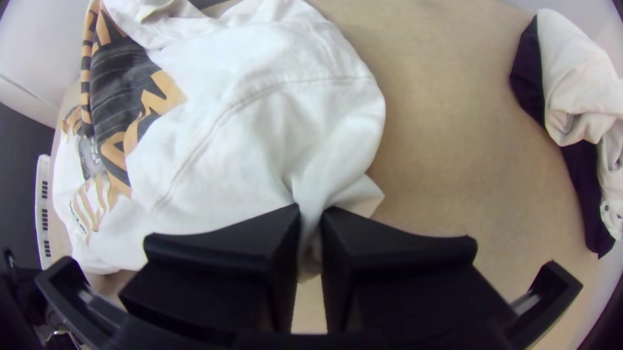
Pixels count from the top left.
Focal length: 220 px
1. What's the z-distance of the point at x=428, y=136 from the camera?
~0.145 m
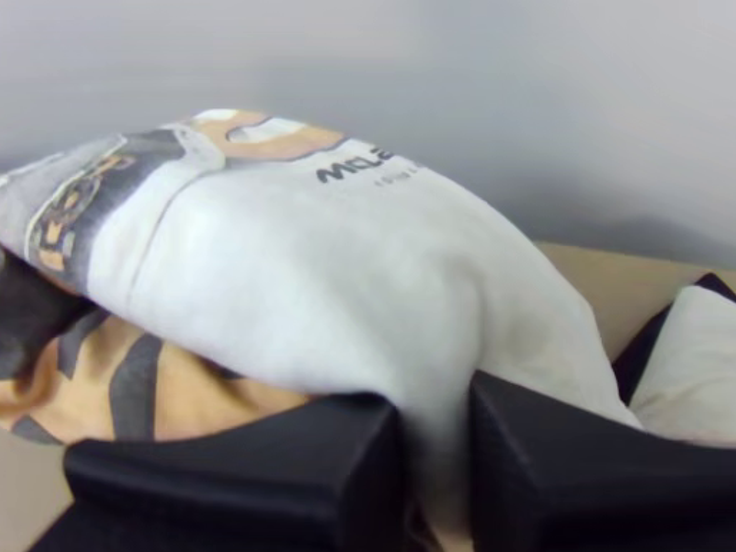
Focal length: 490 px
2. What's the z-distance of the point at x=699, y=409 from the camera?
~0.244 m
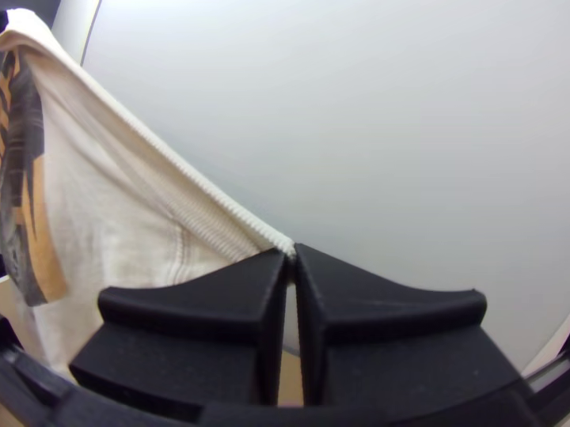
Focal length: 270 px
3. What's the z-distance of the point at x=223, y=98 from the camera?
~0.526 m
